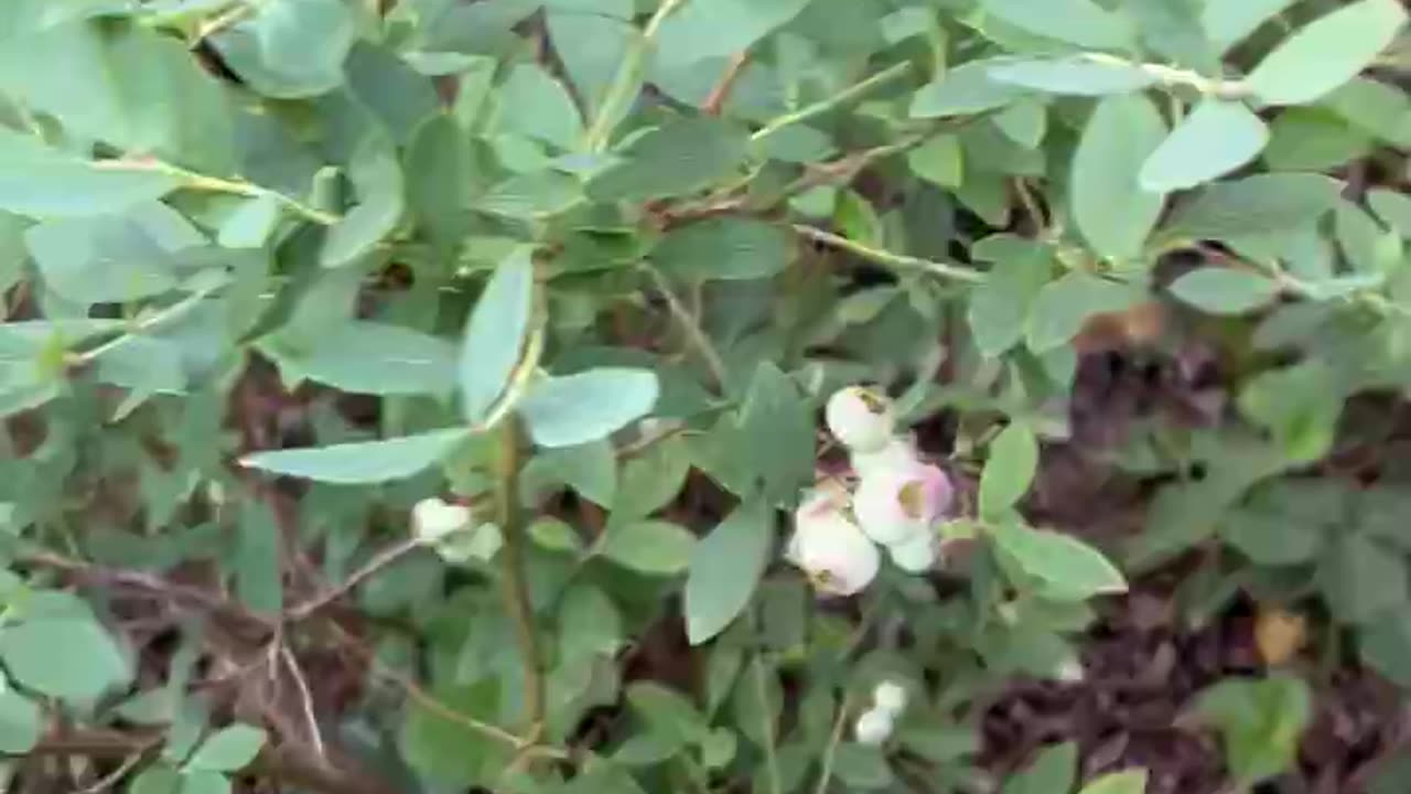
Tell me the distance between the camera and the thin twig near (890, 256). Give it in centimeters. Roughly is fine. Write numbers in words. forty-four centimetres
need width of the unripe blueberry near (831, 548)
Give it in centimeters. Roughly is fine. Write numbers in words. one centimetre
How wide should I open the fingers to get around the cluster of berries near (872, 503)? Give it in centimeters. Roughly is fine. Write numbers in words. two centimetres
